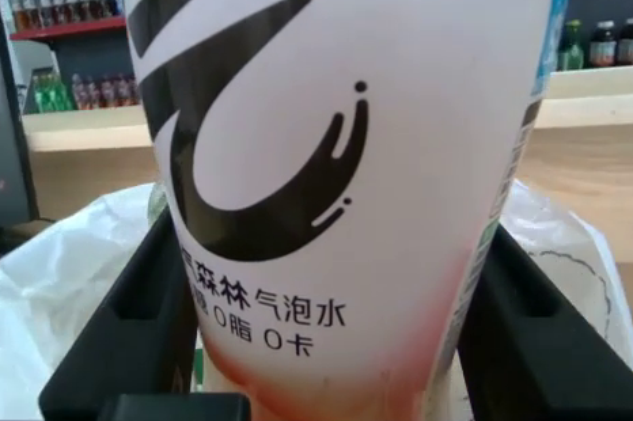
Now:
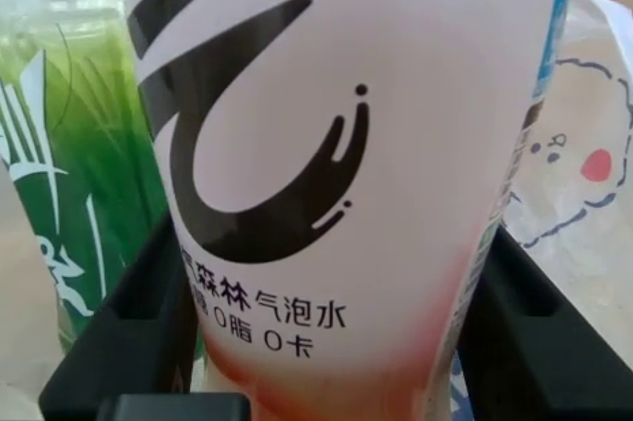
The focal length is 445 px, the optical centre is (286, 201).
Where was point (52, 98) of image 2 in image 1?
hidden
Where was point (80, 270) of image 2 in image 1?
hidden
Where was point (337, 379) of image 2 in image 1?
moved
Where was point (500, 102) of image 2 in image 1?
on the gripper
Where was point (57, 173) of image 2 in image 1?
hidden
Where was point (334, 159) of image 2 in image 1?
on the gripper
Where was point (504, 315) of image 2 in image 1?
on the gripper
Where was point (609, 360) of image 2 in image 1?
on the gripper
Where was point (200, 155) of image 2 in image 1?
on the gripper
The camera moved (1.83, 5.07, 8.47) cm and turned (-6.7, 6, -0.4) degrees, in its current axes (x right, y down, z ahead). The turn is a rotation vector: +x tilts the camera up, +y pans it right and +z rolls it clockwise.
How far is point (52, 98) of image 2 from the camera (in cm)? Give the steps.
Same point in image 1: hidden, so can't triangulate
Depth by eye: about 11.3 cm
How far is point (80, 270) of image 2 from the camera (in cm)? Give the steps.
Same point in image 1: hidden, so can't triangulate
Depth by eye: about 14.0 cm
